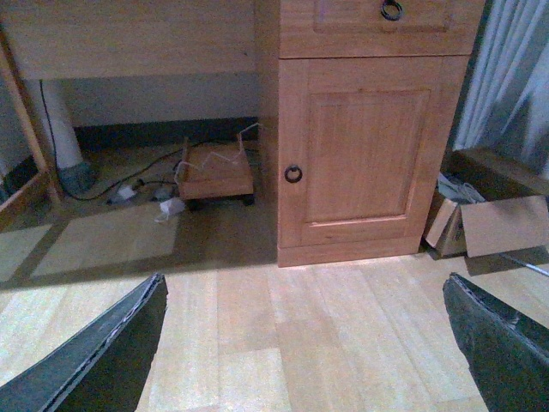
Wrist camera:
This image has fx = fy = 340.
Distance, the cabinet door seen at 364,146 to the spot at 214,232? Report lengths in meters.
0.565
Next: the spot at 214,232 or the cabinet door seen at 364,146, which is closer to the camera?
cabinet door seen at 364,146
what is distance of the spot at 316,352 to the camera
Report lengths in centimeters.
71.5
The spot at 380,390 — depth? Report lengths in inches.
25.2
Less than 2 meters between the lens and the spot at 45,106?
yes
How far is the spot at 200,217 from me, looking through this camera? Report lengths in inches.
47.1
